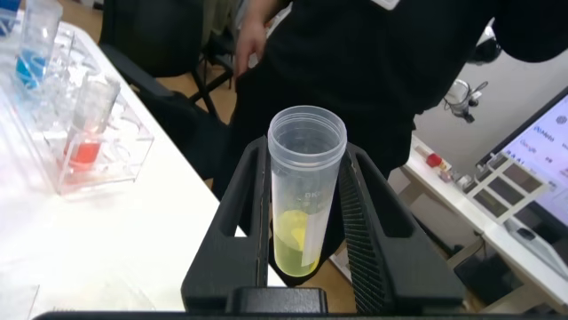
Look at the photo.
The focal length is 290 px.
Comparing the surface at (143, 218) with the surface at (521, 66), the object at greater depth is the surface at (521, 66).
The nearer to the camera, of the surface at (32, 96) and the surface at (564, 220), is the surface at (32, 96).
Subtracting the depth of the surface at (40, 78) from that of the surface at (561, 61) gives 180 centimeters.
